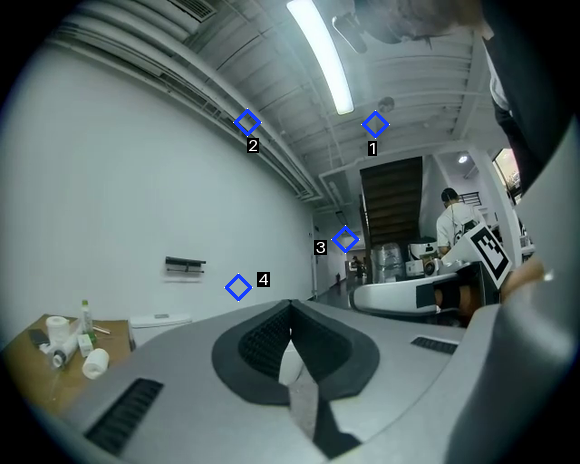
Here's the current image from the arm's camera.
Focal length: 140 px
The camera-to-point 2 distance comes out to 127 cm.
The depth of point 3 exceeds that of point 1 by 288 cm.
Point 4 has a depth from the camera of 128 cm.
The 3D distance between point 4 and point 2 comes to 180 cm.
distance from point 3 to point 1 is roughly 342 cm
